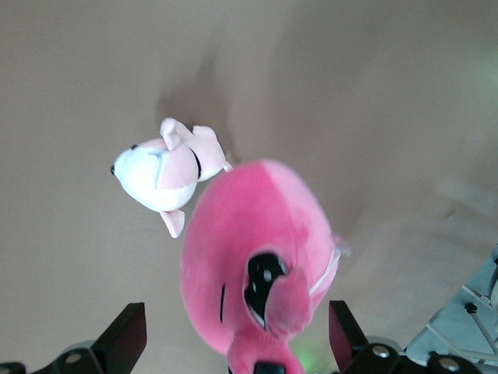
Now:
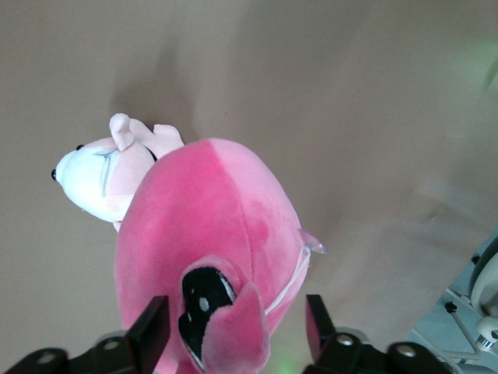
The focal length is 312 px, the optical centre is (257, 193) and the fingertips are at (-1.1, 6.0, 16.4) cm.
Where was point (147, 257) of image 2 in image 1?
[214, 248]
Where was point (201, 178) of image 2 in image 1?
[257, 191]
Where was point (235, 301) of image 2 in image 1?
[290, 274]
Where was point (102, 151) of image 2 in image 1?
[154, 151]
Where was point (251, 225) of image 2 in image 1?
[295, 228]
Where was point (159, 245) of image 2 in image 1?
[224, 239]
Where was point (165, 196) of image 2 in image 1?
[229, 203]
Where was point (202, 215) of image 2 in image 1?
[258, 218]
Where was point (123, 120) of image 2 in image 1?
[173, 125]
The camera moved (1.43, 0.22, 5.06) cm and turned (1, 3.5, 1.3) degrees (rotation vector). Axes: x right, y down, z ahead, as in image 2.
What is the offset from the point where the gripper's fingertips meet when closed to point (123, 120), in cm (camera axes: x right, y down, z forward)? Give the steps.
Match in image 1: (173, 125)
Lens distortion: small
Without the rotation = (173, 125) rotated by (-1, -3.5, -1.3) degrees = (151, 132)
Parallax in x = 151 - 123 = 28 px
Pixels from centre = 151 - 257 = -106 px
Depth = (focal length · move right - pixels from centre · move ahead) / parallax = (312 · 1.43 - (-106) · 5.06) / 28 = (446.16 - (-536.36)) / 28 = 982.52 / 28 = 35.1 cm
Right of the camera = (x - centre x) · depth / focal length = (123 - 257) · 35.1 / 312 = -15.1 cm
Down from the camera = (y - centre y) · depth / focal length = (120 - 193) · 35.1 / 312 = -8.2 cm
From the fingertips = (right, down, depth) - fingertips = (-15.1, -8.2, 35.1) - (-1.1, 6.0, 16.4) = (-14.0, -14.2, 18.7) cm
Between the fingers? no
